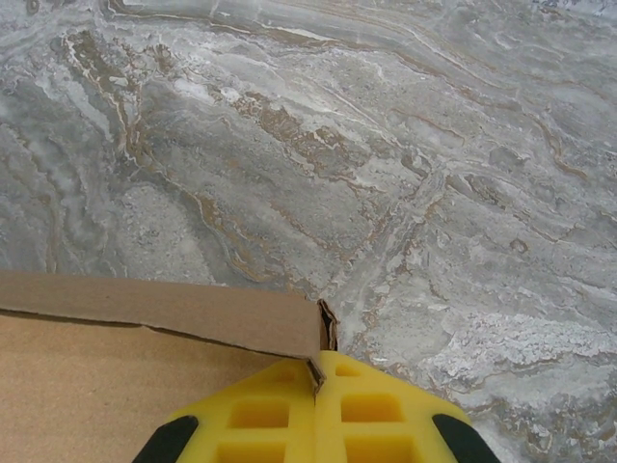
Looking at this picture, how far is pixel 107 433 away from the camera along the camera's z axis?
0.116 m

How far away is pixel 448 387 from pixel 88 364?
23.1 centimetres

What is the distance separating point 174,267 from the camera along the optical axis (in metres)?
0.271

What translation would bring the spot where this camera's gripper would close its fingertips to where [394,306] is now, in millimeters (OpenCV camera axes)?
(61, 19, 182)

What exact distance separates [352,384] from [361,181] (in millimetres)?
242

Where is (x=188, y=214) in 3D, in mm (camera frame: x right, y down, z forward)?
(-92, -13, 284)

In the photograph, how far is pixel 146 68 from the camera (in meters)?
0.320

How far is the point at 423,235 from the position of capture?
11.59 inches

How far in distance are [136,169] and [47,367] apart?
8.08 inches

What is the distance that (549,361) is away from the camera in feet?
0.894

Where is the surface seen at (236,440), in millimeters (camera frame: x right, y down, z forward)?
(-11, 33, 59)

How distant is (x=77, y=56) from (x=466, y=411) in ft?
1.361

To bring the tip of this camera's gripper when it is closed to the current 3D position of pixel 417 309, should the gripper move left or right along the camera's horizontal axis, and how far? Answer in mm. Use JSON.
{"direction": "right", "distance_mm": 78}

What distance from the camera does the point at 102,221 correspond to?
0.277m

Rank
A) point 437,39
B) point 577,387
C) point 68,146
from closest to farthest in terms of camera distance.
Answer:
point 577,387
point 68,146
point 437,39

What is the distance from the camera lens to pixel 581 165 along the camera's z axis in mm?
327

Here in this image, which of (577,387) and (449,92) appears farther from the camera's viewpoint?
(449,92)

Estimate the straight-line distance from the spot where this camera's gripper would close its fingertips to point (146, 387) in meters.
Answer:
0.058

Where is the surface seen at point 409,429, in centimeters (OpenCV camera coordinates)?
(1.6, 3.1, 5.9)

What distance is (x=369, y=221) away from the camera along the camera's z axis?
0.966ft

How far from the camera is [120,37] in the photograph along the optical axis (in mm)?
328

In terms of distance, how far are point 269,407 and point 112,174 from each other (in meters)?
0.273

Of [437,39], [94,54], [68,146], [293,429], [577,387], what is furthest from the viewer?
[437,39]

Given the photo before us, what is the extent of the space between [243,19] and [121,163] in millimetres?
174

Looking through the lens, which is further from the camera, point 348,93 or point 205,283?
point 348,93

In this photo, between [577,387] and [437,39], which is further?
[437,39]

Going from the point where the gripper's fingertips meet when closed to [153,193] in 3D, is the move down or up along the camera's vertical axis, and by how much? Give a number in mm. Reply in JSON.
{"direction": "up", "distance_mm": 65}
